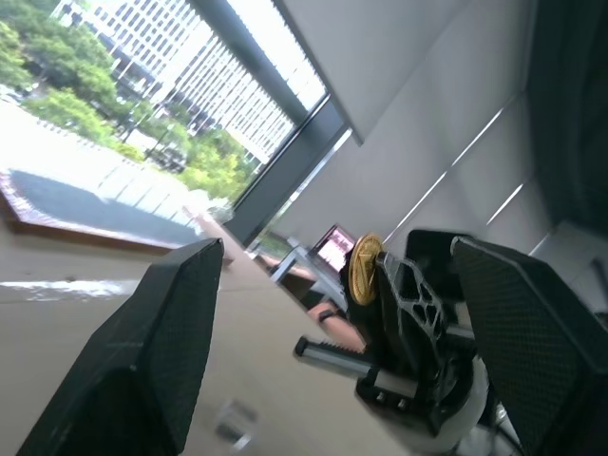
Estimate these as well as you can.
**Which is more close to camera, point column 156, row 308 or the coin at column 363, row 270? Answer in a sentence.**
Point column 156, row 308 is closer.

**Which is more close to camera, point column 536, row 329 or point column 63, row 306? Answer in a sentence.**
Point column 536, row 329 is closer.

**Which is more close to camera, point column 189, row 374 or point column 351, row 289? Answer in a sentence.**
Point column 189, row 374 is closer.

